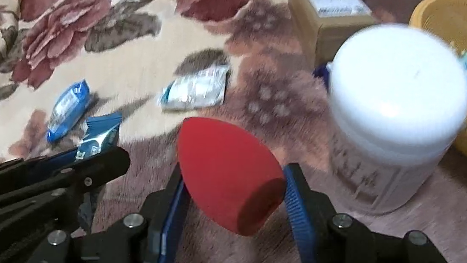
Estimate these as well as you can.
| the red egg-shaped sponge at (234, 178) distance from the white-lidded jar at (400, 99) | 4 in |
| the white-lidded jar camera depth | 5 in |
| the red egg-shaped sponge depth estimate | 4 in |
